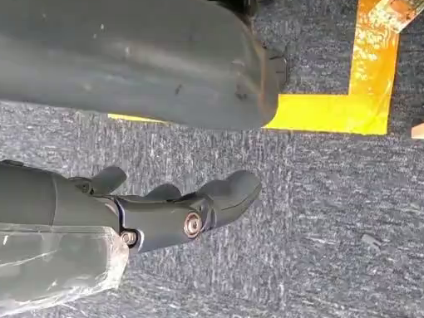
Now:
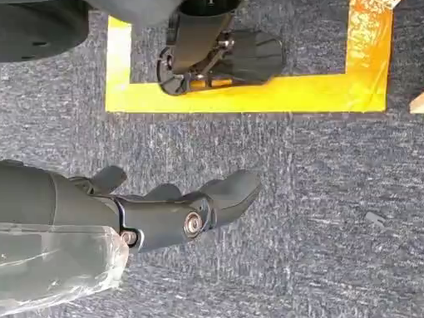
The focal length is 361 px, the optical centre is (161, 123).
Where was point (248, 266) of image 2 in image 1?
[242, 281]
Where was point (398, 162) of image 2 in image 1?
[397, 186]
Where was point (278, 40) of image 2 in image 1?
[283, 57]
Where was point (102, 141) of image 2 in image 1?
[103, 147]
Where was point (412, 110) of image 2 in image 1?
[414, 136]
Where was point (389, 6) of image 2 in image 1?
[396, 29]
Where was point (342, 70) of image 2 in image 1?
[345, 91]
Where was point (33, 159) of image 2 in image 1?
[34, 161]
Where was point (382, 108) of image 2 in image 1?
[383, 131]
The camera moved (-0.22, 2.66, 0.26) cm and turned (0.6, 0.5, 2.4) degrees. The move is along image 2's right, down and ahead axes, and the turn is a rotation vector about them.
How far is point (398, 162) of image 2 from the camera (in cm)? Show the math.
In image 1: (397, 186)
Lens distortion: small
Without the rotation = (397, 186) rotated by (-0.6, -0.5, -2.4) degrees = (395, 180)
Disparity in y = 180 - 162 = 18 px
Pixels from centre = 180 - 123 = 57 px
Depth = (focal length * move down - pixels from centre * move ahead) / disparity = (361 * 2.66 - 57 * 0.26) / 18 = (960.26 - 14.82) / 18 = 945.44 / 18 = 52.5 cm
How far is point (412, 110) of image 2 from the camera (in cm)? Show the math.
In image 1: (414, 136)
Lens distortion: small
Without the rotation = (414, 136) rotated by (-0.6, -0.5, -2.4) degrees = (410, 129)
Disparity in y = 129 - 110 = 19 px
Pixels from centre = 129 - 123 = 6 px
Depth = (focal length * move down - pixels from centre * move ahead) / disparity = (361 * 2.66 - 6 * 0.26) / 19 = (960.26 - 1.56) / 19 = 958.7 / 19 = 50.5 cm
